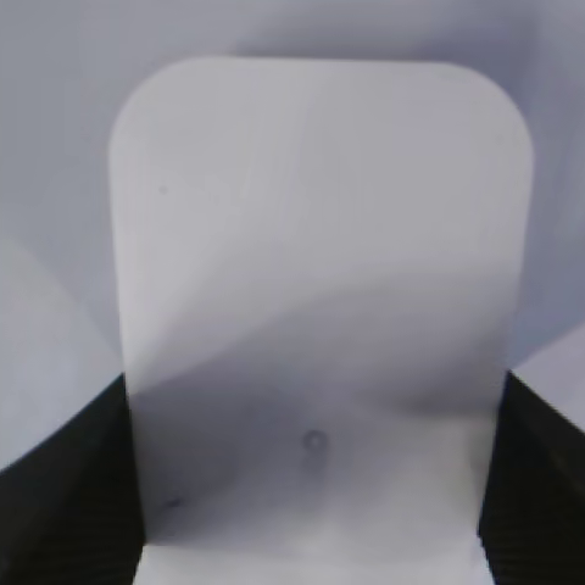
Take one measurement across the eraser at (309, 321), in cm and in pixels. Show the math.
True size: about 6.0 cm
Opposite edges: (120, 321), (508, 321)
Apparent size = 508 - 120 = 388 px
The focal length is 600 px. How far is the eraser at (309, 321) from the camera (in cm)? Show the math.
Depth = focal length * true size / apparent size = 600 * 6.0 / 388 = 9.3 cm
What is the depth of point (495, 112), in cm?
8.2
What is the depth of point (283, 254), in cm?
8.8
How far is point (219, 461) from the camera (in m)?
0.10
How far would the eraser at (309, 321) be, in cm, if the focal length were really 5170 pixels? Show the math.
Depth = focal length * true size / apparent size = 5170 * 6.0 / 388 = 79.9 cm
